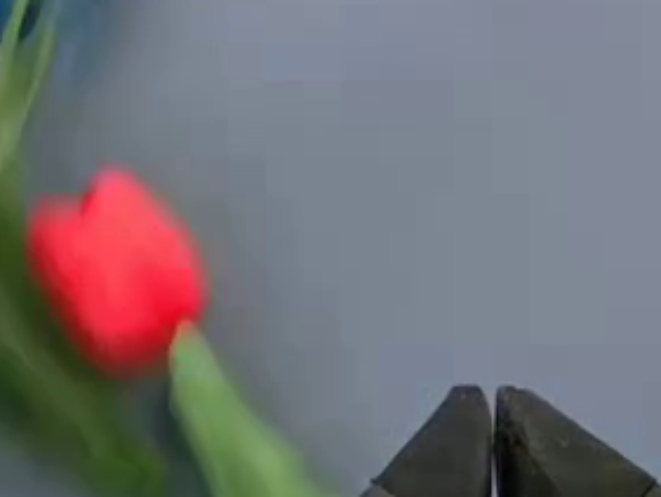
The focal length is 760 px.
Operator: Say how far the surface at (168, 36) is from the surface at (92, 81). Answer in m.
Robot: 0.026 m
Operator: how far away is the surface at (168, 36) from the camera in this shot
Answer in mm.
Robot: 234 mm
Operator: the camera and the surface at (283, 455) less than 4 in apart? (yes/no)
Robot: no
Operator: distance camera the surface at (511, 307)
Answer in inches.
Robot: 9.4 in
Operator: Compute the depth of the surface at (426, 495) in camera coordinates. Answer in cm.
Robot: 7.1 cm
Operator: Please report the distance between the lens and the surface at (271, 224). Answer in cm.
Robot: 22.9 cm
